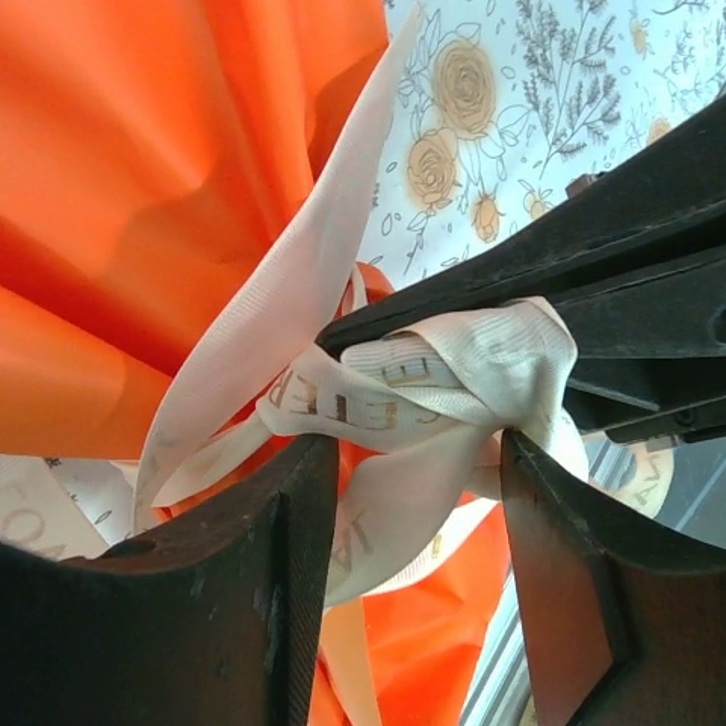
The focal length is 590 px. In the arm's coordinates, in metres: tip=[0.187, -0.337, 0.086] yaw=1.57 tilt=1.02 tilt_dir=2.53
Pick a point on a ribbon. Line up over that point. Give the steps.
Ribbon: at (442, 371)
Where the gripper would land: (418, 438)
Offset right in the image ~ -0.017 m, ignoring height (the point only appears right of the landing spot because of the viewpoint)
Offset up in the image ~ 0.020 m
Image right, in the arm's axes = (cos(yaw), sin(yaw)) = (cos(1.57), sin(1.57)) = (0.001, 1.000)
Image up, in the arm's axes = (-sin(yaw), cos(yaw)) = (-1.000, 0.001)
Move = offset right * image right + offset up * image up = -0.017 * (0.001, 1.000) + 0.020 * (-1.000, 0.001) = (-0.020, -0.017) m
Target = tip + move = (0.187, -0.337) + (-0.020, -0.017) = (0.167, -0.354) m
Distance to move = sqrt((-0.020)**2 + (-0.017)**2) = 0.026 m
Lined up before moving (within 0.02 m)? 0.026 >= 0.02, so no
